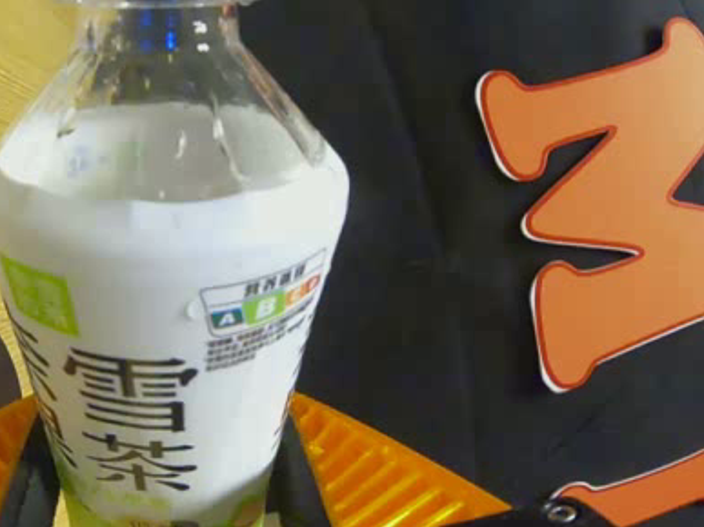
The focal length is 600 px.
Q: Camera-to-spot at x=512, y=297 range?
A) 60.7 centimetres
B) 38.4 centimetres
C) 24.2 centimetres
A: A)
Q: Has the spot at x=148, y=526 got more than 8 centimetres of space between it and the camera?
A) No
B) Yes
A: B)
Q: Along the viewing direction, how far away is the spot at x=248, y=33?
A) 57.6 centimetres
B) 30.1 centimetres
A: A)
Q: distance camera the spot at x=179, y=29
A) 1.1 centimetres
B) 3.8 centimetres
C) 2.0 centimetres
D) 7.0 centimetres
A: D)
Q: Compare the depth of the spot at x=490, y=9 and the spot at x=313, y=507; which is closer to the camera?
A) the spot at x=313, y=507
B) the spot at x=490, y=9
A: A)
